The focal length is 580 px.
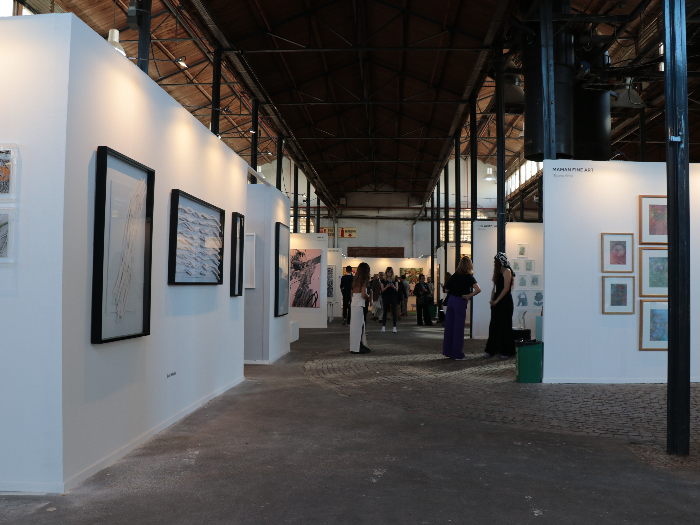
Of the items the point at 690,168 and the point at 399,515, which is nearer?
the point at 399,515

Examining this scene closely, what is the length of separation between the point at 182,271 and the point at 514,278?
7624 millimetres

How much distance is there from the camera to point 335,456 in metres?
3.99

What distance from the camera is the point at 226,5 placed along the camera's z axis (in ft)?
33.1

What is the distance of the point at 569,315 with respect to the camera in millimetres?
6931

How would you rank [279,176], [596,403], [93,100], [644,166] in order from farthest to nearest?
1. [279,176]
2. [644,166]
3. [596,403]
4. [93,100]

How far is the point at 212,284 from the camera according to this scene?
5.89 m

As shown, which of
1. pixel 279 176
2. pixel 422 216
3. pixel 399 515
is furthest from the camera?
pixel 422 216

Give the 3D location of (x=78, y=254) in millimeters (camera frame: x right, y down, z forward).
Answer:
(-1578, -48, 3407)

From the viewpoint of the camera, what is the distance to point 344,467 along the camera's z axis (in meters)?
3.74

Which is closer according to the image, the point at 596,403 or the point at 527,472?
the point at 527,472

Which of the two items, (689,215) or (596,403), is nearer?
(689,215)

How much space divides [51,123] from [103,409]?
176 centimetres

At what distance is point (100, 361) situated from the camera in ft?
12.0

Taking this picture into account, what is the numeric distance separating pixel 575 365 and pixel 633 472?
11.4 ft

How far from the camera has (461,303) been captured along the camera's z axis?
29.0 feet

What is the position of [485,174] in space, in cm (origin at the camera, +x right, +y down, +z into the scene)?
(641, -414, 2704)

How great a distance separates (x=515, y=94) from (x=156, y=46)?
9436 millimetres

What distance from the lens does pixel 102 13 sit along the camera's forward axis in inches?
517

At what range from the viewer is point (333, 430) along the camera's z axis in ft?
15.4

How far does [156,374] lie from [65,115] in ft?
7.06

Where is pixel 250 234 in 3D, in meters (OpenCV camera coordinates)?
(-1.47, -0.41, 8.57)

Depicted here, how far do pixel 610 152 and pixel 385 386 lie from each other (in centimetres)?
1319
